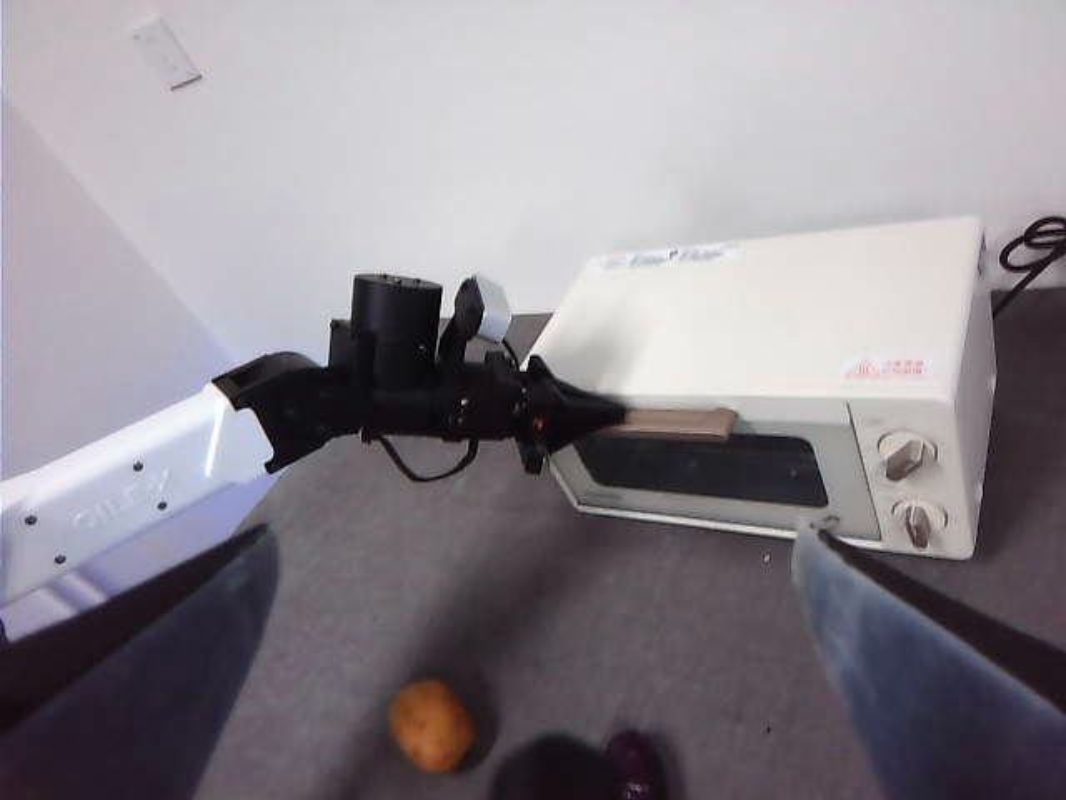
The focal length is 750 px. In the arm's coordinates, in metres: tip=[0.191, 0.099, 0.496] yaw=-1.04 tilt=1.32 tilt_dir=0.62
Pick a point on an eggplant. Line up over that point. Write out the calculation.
Eggplant: pixel (633, 765)
Spot straight below the gripper: below the image
Gap right in the image ~ 0.012 m
Gap up in the image ~ -0.038 m, ignoring height (the point only appears above the landing spot because of the viewpoint)
Image right, in the arm's axes = (cos(yaw), sin(yaw)) = (cos(-1.04), sin(-1.04)) = (0.506, -0.862)
Image up, in the arm's axes = (-sin(yaw), cos(yaw)) = (0.862, 0.506)
Move = gap right * image right + gap up * image up = 0.012 * (0.506, -0.862) + (-0.038) * (0.862, 0.506) = (-0.027, -0.030) m
Goal = tip + move = (0.191, 0.099) + (-0.027, -0.030) = (0.164, 0.069) m
Distance to move = sqrt((-0.027)**2 + (-0.030)**2) = 0.040 m
Lined up already (within 0.02 m)? 0.040 >= 0.02, so no
